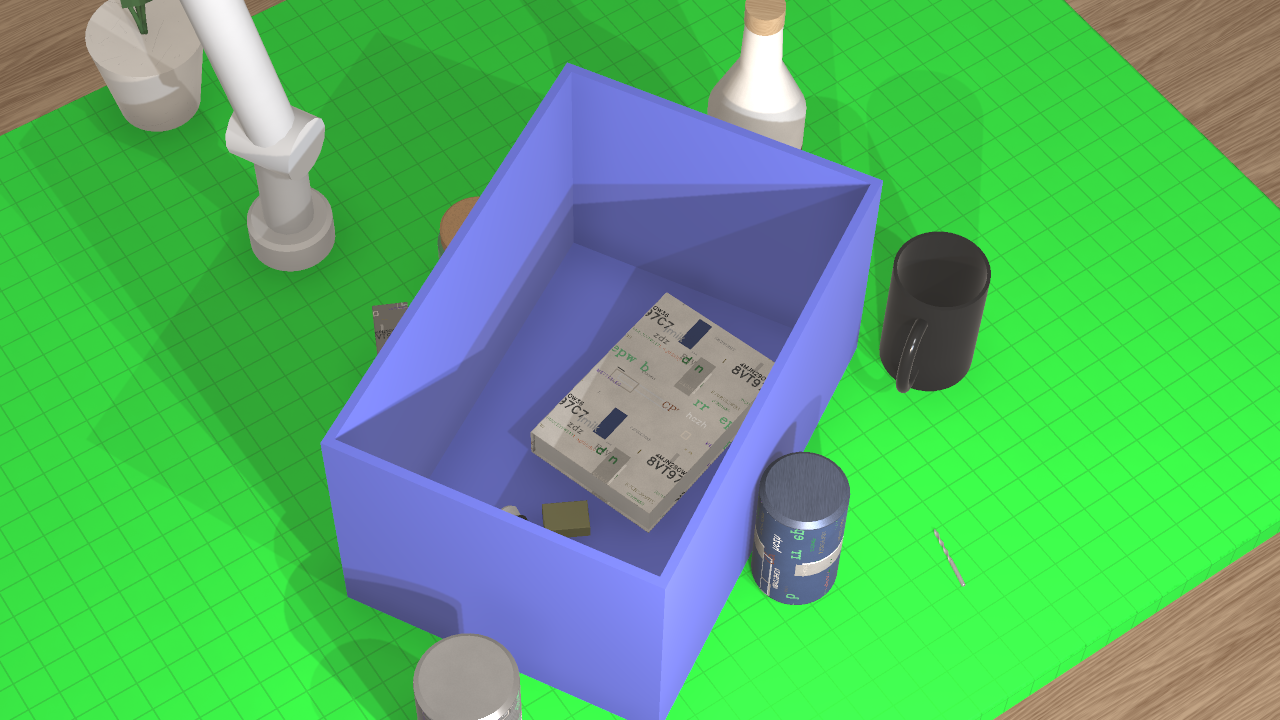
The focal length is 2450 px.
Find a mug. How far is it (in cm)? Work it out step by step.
Location: (930, 332)
Endpoints: (920, 390), (949, 232)
Size in pixels = sqrt((949 - 920)**2 + (390 - 232)**2) = 161 px
Actual size ~ 13.1 cm
Depth = focal length * actual size / size in pixels = 2450 * 13.1 / 161 = 199.3 cm
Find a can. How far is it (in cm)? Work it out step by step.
Location: (799, 527)
Endpoints: (755, 522), (843, 533)
Size in pixels = sqrt((843 - 755)**2 + (533 - 522)**2) = 89 px
Actual size ~ 6.4 cm
Depth = focal length * actual size / size in pixels = 2450 * 6.4 / 89 = 176.2 cm
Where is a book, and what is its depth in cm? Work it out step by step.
Location: (653, 412)
Endpoints: (584, 488), (727, 332)
Size in pixels = sqrt((727 - 584)**2 + (488 - 332)**2) = 212 px
Actual size ~ 17.5 cm
Depth = focal length * actual size / size in pixels = 2450 * 17.5 / 212 = 202.2 cm
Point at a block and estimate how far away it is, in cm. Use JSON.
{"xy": [567, 518], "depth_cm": 187.5}
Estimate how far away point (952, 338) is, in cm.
190.5
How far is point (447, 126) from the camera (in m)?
2.11
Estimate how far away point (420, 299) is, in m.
1.74
